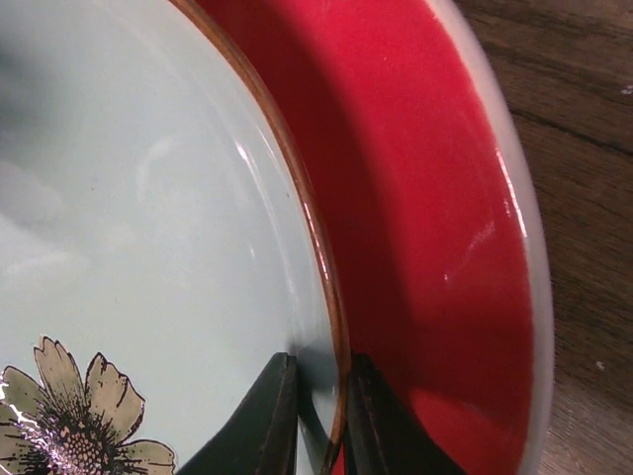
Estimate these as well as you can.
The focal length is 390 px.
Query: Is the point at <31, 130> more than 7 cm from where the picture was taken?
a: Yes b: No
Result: a
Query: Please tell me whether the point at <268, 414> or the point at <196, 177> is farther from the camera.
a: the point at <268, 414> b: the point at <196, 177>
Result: b
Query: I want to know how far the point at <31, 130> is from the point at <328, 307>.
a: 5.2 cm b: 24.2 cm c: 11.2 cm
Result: c
